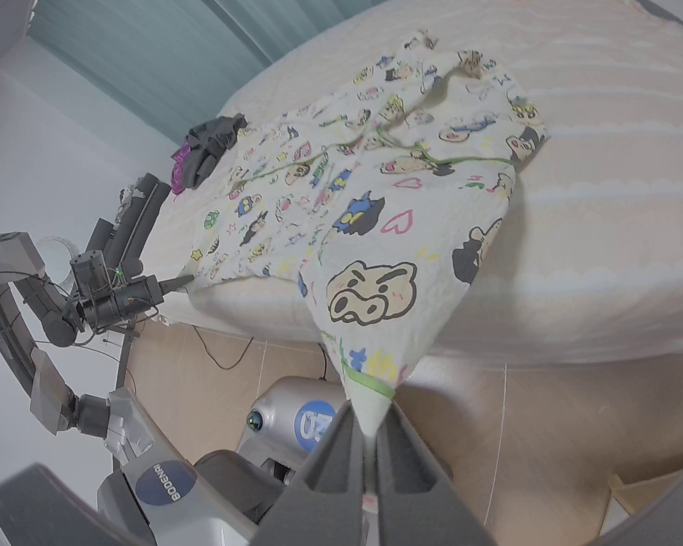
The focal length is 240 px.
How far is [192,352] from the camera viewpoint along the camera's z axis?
1.19 m

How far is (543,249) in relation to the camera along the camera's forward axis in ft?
0.48

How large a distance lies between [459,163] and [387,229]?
0.09 meters

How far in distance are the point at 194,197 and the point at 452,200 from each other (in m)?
0.82

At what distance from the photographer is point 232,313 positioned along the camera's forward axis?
1.307ft

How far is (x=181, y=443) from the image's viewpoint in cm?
101.1

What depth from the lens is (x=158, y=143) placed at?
201.1 centimetres

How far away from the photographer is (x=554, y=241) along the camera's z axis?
14.2 cm

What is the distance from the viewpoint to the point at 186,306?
49.4cm

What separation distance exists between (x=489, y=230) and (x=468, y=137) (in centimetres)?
12.4

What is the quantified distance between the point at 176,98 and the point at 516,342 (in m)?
2.73

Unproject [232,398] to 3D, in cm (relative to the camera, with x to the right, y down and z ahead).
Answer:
(-46.7, 52.2, 90.0)

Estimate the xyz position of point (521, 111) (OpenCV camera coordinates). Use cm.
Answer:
(18.4, -17.1, 18.1)

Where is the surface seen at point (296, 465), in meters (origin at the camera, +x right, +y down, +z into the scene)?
(-0.094, 0.366, 0.382)

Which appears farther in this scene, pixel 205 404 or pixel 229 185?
pixel 205 404

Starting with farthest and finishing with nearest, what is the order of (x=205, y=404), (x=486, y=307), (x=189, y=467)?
1. (x=205, y=404)
2. (x=189, y=467)
3. (x=486, y=307)

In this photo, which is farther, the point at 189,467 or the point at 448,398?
the point at 448,398

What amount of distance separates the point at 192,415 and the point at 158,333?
906 millimetres

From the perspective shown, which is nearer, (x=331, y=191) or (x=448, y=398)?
(x=331, y=191)

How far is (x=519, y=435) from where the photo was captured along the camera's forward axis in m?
0.37

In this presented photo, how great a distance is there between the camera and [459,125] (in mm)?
201

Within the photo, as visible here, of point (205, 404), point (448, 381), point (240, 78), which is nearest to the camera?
point (448, 381)

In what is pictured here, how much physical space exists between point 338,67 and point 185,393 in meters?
1.58
